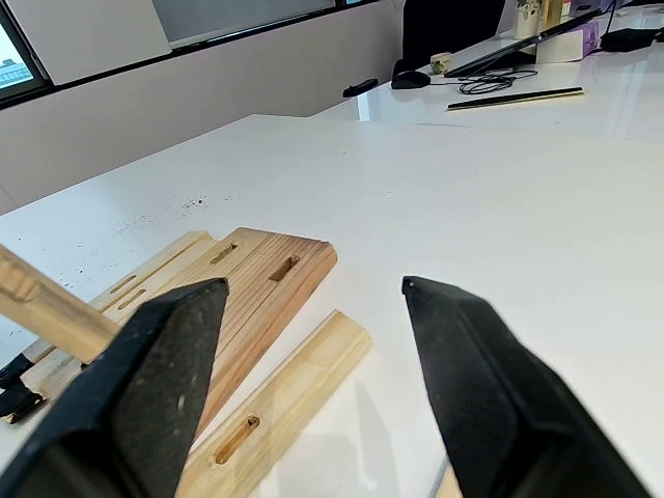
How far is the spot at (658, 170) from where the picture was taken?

315 millimetres

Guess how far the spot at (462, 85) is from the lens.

710 millimetres

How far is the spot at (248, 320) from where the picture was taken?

232 millimetres

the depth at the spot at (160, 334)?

64 millimetres

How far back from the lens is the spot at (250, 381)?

218 millimetres

